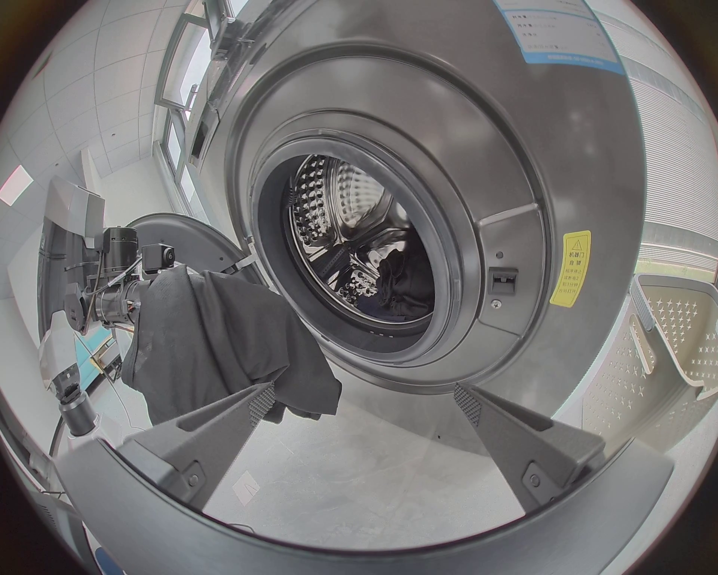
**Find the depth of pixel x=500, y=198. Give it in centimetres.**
10.3

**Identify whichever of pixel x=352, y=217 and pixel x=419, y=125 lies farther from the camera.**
pixel x=352, y=217

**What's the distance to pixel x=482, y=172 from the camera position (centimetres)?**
10.0

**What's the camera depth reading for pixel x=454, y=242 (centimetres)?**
13.9

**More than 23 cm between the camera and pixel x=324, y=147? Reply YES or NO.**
NO

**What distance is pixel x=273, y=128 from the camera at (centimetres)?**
16.6

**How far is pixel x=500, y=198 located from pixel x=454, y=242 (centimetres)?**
4.7

